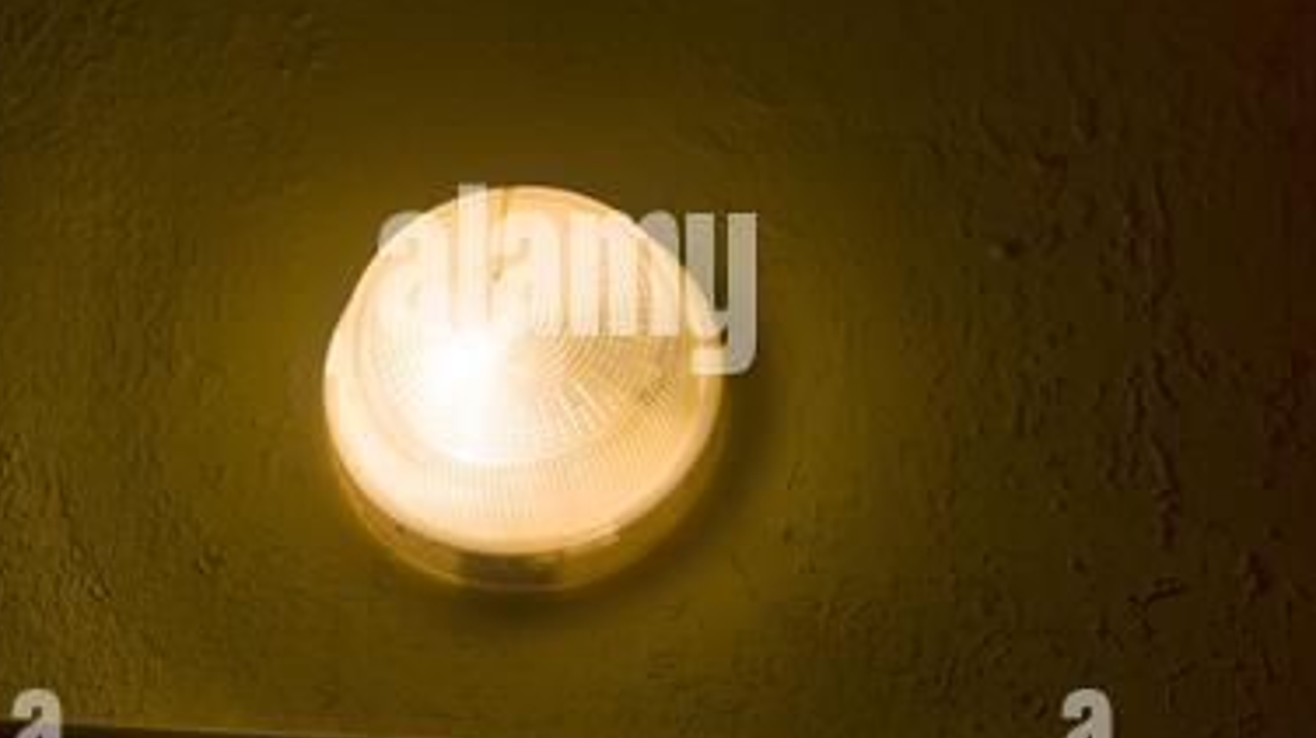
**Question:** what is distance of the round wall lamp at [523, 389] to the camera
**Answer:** 184 cm

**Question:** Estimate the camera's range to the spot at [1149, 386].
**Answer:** 193 cm

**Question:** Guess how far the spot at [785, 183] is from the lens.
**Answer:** 195 cm

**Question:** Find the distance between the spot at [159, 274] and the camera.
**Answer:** 198 cm

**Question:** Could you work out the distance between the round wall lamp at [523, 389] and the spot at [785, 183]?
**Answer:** 25 cm

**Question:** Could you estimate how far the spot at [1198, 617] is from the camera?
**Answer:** 189 cm

